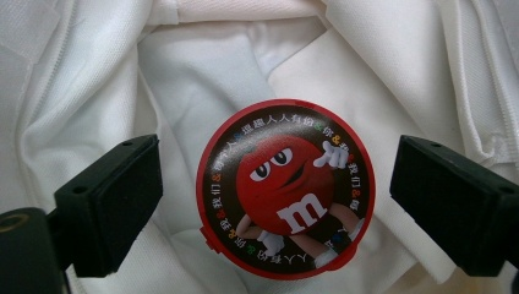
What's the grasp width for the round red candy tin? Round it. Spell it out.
six centimetres

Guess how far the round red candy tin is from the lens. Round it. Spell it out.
nine centimetres

